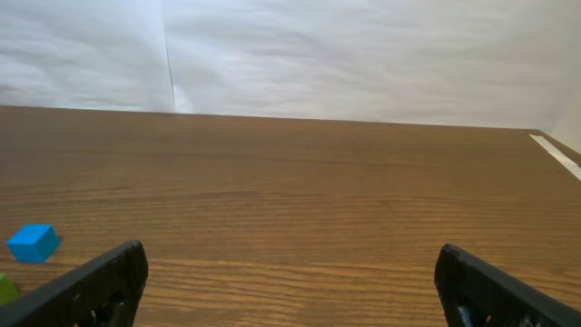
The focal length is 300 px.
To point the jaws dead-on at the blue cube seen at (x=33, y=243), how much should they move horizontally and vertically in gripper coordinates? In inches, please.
Go 9.9 in left and 5.1 in down.
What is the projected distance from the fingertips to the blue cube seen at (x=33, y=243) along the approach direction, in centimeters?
14.0 cm along the approach axis.
